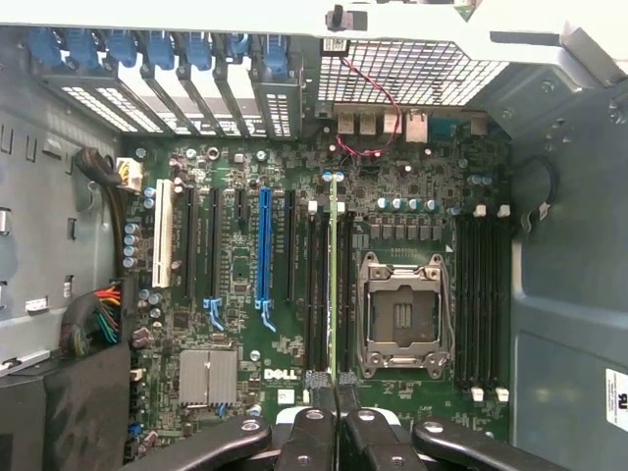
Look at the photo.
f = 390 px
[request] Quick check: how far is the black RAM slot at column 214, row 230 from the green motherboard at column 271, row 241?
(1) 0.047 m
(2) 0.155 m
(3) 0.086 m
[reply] 1
